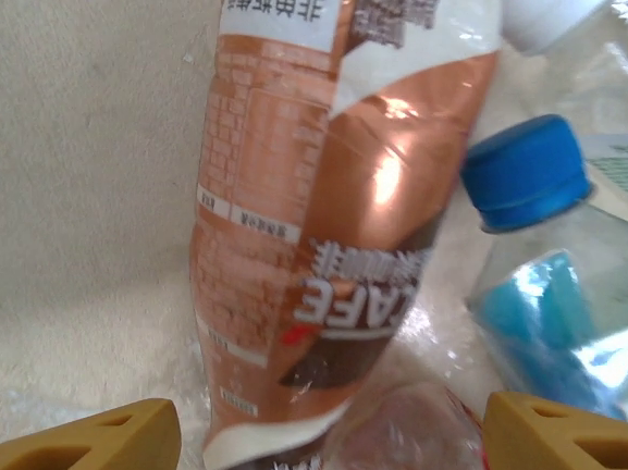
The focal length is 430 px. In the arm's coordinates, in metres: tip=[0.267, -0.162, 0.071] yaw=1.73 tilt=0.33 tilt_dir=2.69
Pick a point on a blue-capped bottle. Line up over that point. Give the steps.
Blue-capped bottle: at (525, 175)
Going straight down, the gripper lands at: (324, 403)
Gap right in the image ≈ 0.054 m
Gap up in the image ≈ 0.052 m
Image right, in the arm's axes = (cos(yaw), sin(yaw)) = (cos(1.73), sin(1.73)) = (-0.159, 0.987)
Image up, in the arm's axes = (-sin(yaw), cos(yaw)) = (-0.987, -0.159)
Move = gap right * image right + gap up * image up = 0.054 * (-0.159, 0.987) + 0.052 * (-0.987, -0.159) = (-0.060, 0.045) m
New position = tip + move = (0.267, -0.162) + (-0.060, 0.045) = (0.207, -0.117) m
Length of the move = sqrt((-0.060)^2 + 0.045^2) = 0.075 m
Lined up to begin with (within 0.02 m)? 0.075 >= 0.02, so no
